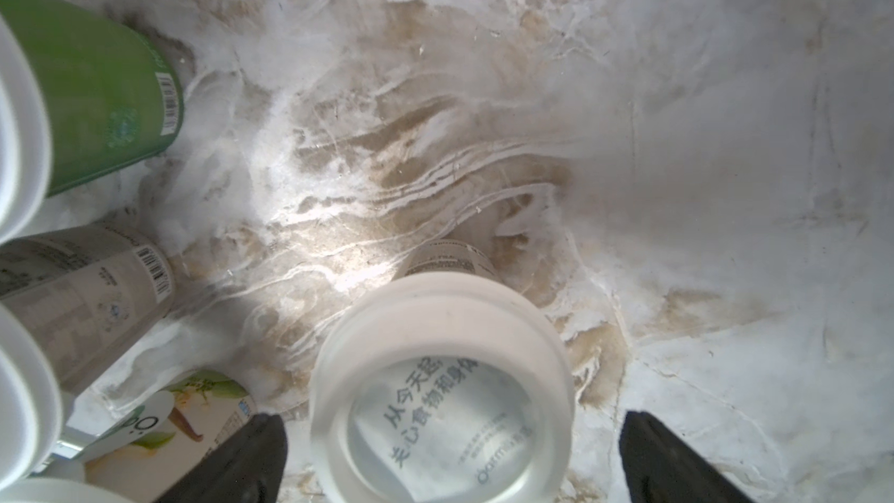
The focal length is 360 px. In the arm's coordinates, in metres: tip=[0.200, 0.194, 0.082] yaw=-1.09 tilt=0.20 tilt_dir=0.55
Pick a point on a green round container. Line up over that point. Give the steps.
Green round container: at (66, 91)
Where the gripper would land: (459, 302)
Offset right in the picture ≈ -0.100 m
Offset up in the picture ≈ 0.080 m
Picture right, in the arm's axes = (cos(yaw), sin(yaw)) = (cos(-1.09), sin(-1.09)) = (0.462, -0.887)
Picture up, in the arm's axes = (-sin(yaw), cos(yaw)) = (0.887, 0.462)
Move = offset right · picture right + offset up · picture up = -0.100 · (0.462, -0.887) + 0.080 · (0.887, 0.462) = (0.025, 0.126) m
Target = tip + move = (0.200, 0.194) + (0.025, 0.126) = (0.225, 0.320) m
Length of the move = √(0.025² + 0.126²) = 0.128 m
Lined up before the move (within 0.02 m)? 0.128 ≥ 0.02, so no
